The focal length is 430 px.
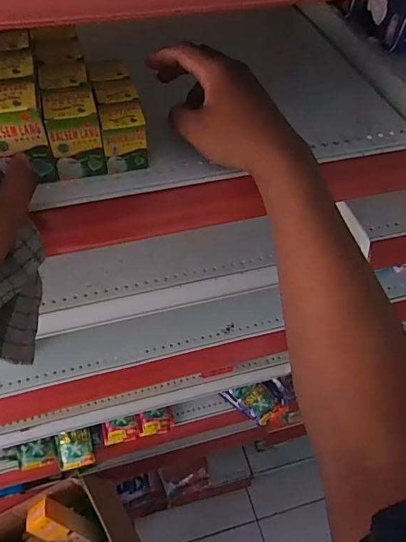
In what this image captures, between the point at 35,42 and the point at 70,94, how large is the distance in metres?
0.10

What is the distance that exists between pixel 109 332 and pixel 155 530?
3.073ft

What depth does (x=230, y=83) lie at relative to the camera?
35.5 cm

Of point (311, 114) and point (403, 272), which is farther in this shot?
point (403, 272)

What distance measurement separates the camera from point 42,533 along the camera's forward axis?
84.7 centimetres

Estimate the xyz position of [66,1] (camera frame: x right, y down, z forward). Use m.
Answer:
(-0.073, -0.143, 0.233)

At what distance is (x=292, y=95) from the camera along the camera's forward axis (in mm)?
602

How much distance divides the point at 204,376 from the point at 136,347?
0.672ft

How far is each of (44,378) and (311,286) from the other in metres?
0.44

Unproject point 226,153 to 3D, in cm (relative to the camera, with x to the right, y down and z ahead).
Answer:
(2.0, -9.9, 36.8)

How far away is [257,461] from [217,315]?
903mm

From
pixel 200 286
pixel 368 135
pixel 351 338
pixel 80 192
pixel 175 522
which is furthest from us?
pixel 175 522

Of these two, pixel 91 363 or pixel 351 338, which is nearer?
pixel 351 338

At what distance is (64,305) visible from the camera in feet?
1.65

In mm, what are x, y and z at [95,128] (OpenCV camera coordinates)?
(-87, -115, 348)

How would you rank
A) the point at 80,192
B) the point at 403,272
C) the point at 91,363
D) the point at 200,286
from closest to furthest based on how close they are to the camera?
the point at 80,192, the point at 200,286, the point at 91,363, the point at 403,272

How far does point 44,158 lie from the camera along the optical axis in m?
0.35

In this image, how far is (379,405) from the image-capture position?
0.968 ft

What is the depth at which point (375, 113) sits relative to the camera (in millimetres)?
450

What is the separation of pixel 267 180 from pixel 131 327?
0.36 meters

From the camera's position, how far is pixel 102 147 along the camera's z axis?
1.184 ft

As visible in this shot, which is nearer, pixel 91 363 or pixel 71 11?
pixel 71 11

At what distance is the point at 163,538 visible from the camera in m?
1.26
